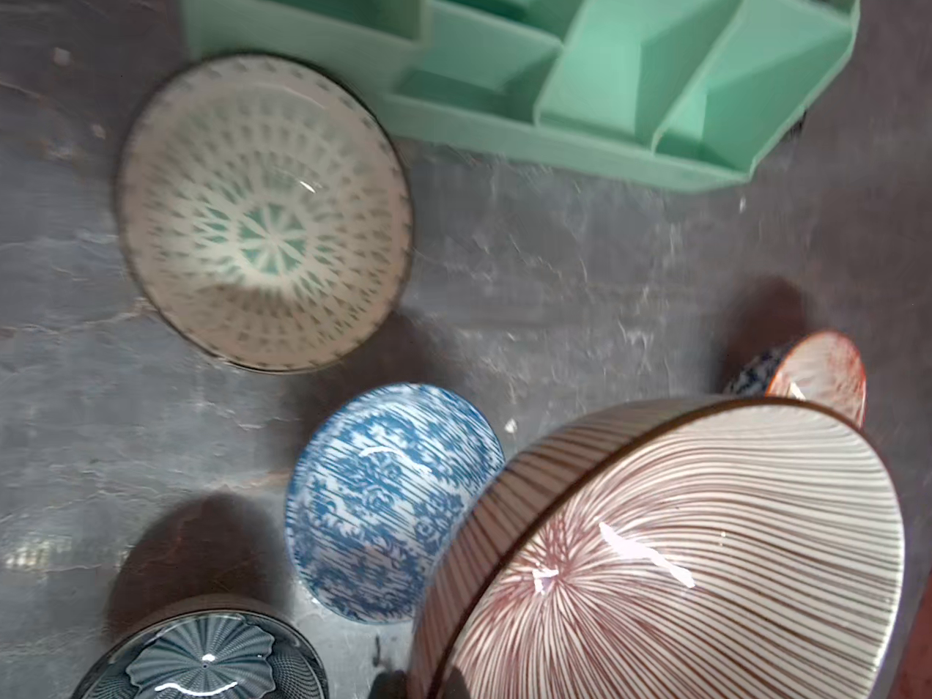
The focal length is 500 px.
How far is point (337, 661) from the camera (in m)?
0.309
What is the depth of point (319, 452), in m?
0.251
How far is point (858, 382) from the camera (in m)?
0.367
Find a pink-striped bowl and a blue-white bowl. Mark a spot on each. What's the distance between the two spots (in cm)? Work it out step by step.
Pink-striped bowl: at (660, 609), depth ≈ 13.8 cm
Blue-white bowl: at (396, 466), depth ≈ 29.3 cm
Offset in the image plane ≈ 8.3 cm
Depth offset = 29.3 - 13.8 = 15.5 cm
Straight-line distance = √(offset in the image plane² + depth offset²) = √(8.3² + 15.5²) = 17.6 cm
